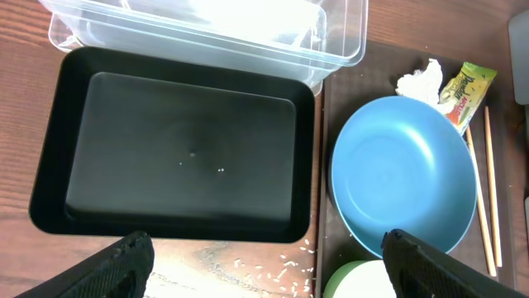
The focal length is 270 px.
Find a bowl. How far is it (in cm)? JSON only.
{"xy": [402, 177], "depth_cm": 36.8}
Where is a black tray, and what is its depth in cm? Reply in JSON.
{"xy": [177, 157], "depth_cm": 31.0}
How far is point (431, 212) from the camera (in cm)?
35.5
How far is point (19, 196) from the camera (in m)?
0.273
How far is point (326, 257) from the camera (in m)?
0.330
